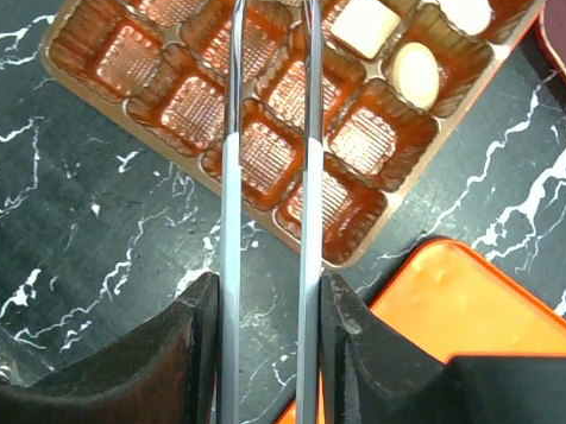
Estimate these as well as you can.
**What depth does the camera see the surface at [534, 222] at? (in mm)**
About 308 millimetres.

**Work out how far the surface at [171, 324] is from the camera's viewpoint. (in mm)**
About 102 millimetres.

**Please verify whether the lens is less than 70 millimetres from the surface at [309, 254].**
No.

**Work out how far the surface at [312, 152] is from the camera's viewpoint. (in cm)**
About 15 centimetres.

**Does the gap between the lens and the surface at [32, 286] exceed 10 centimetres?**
Yes.

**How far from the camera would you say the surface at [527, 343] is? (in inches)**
About 12 inches.

